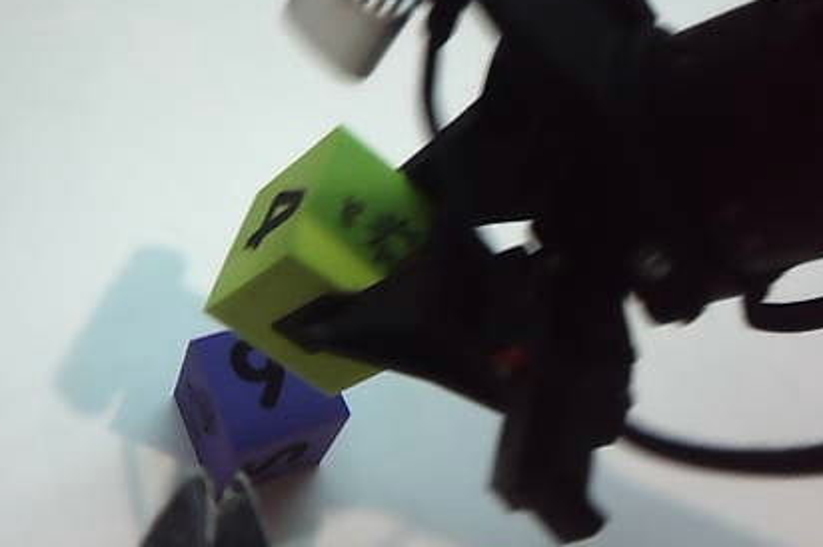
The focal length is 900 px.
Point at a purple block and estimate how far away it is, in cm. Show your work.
Position in the image: (254, 418)
Endpoints: (178, 382), (312, 462)
Size in pixels = √((312 - 178)² + (462 - 382)²) = 156 px
Real size ≈ 6.5 cm
Distance from the camera = focal length · real size / size in pixels = 900 · 6.5 / 156 = 37.5 cm
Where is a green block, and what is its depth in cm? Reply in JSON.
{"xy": [338, 218], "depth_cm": 26.4}
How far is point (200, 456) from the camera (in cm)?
38.1
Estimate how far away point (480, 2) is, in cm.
18.9
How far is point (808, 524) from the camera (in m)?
0.433
